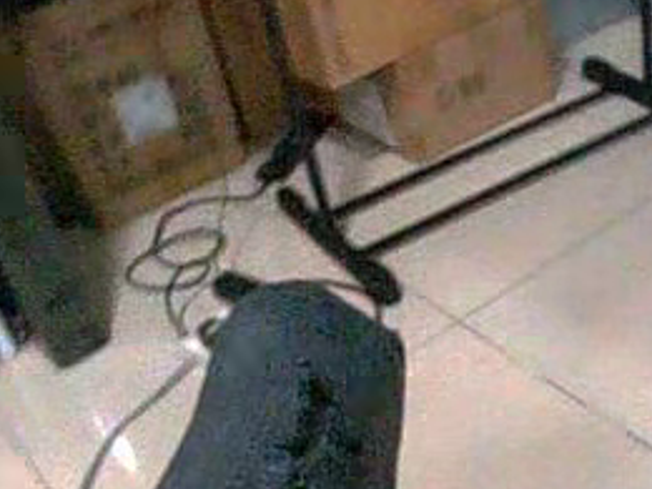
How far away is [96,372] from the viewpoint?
1.445m

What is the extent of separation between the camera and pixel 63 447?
1342 mm

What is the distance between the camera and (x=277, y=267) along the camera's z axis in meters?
1.548

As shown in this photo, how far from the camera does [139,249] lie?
1666 mm

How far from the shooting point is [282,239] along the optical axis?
5.250 ft
